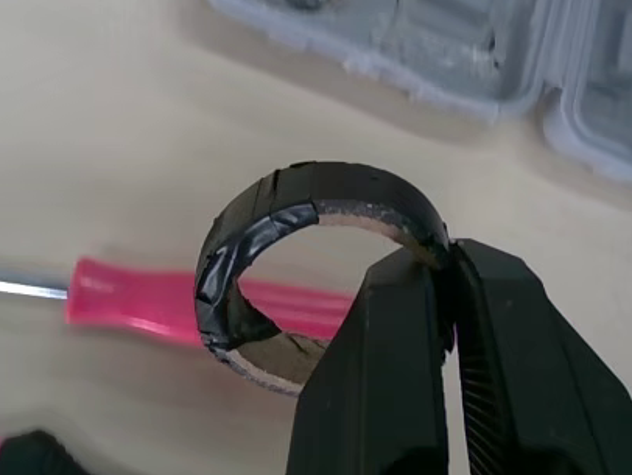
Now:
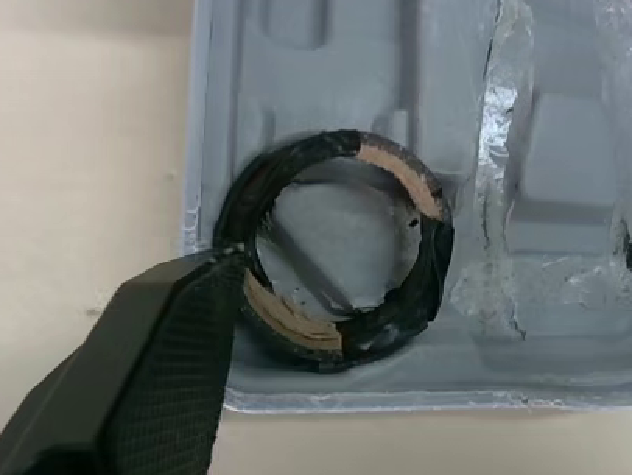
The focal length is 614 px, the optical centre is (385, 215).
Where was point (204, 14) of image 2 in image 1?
out of view
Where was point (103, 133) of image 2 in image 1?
out of view
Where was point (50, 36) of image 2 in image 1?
out of view
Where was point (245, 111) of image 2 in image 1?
out of view
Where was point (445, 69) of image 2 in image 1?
out of view
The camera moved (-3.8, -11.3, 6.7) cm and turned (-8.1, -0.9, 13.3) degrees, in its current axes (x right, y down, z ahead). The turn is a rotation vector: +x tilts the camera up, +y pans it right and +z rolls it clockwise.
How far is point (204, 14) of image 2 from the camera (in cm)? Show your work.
Same point in image 1: out of view, so can't triangulate
Depth by eye ≈ 12.1 cm
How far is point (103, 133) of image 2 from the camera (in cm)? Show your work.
Same point in image 1: out of view, so can't triangulate
Depth by eye ≈ 13.3 cm
